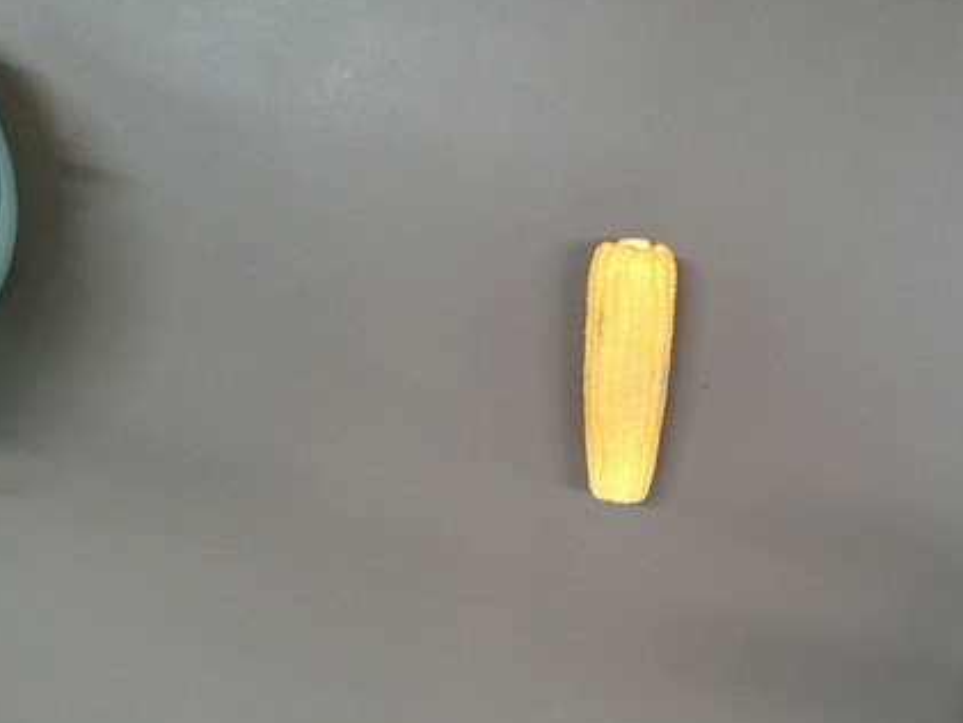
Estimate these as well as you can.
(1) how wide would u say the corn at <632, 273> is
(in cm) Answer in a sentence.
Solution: The real width of the corn at <632, 273> is roughly 4.8 cm.
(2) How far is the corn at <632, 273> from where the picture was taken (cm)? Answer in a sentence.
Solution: The z-distance from the camera to the corn at <632, 273> is 49.5 cm.
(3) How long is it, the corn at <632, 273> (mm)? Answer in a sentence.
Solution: The length of the corn at <632, 273> is about 156 mm.
